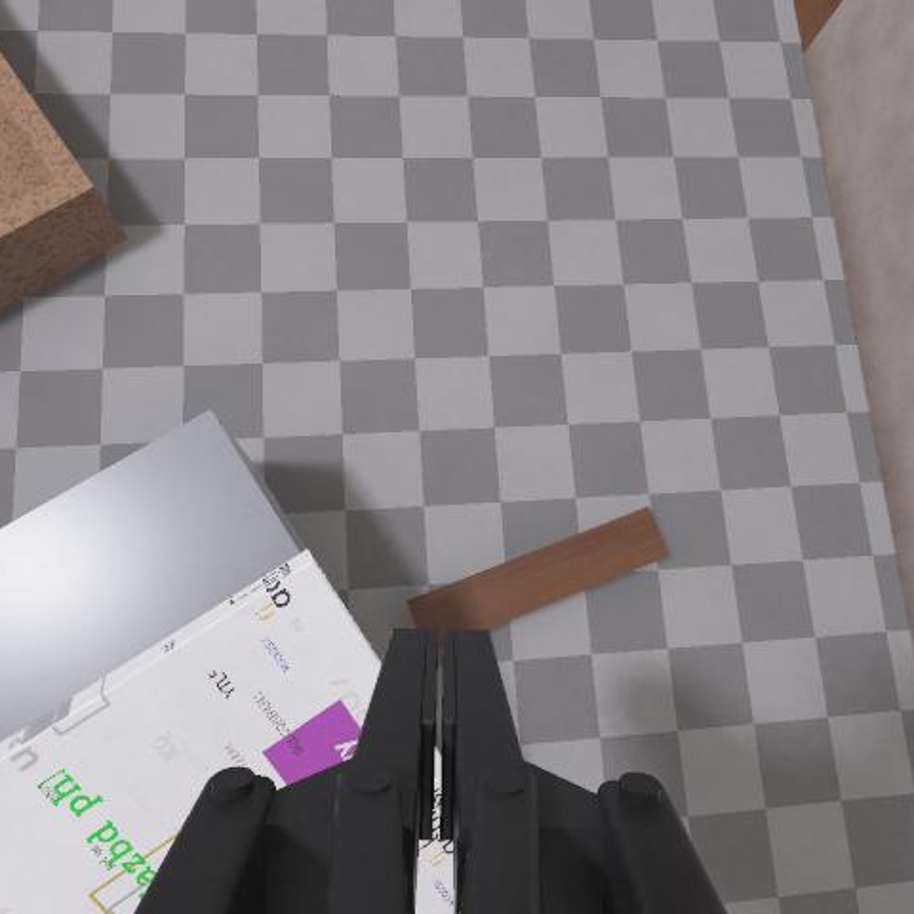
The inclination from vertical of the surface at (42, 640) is 90°.
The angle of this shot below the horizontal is 77°.
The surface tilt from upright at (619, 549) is 90°.
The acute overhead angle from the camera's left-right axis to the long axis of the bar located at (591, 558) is 21°.
